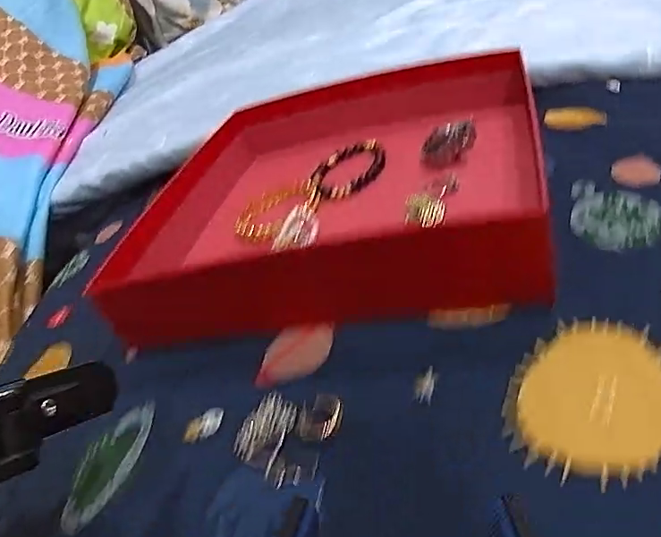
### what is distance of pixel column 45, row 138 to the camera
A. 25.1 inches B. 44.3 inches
A

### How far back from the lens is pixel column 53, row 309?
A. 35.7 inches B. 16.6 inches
B

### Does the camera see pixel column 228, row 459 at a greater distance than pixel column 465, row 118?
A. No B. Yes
A

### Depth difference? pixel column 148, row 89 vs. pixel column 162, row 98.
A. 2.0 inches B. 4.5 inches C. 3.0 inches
B

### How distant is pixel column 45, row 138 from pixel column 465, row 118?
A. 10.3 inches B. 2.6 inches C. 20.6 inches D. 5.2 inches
C

